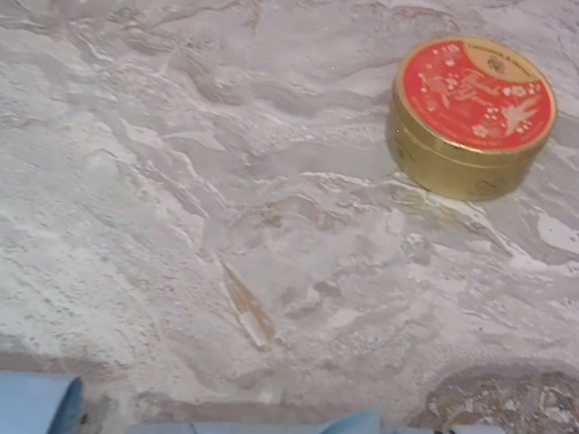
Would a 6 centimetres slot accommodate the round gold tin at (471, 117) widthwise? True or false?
false
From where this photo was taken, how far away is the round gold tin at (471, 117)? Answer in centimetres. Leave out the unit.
31.1
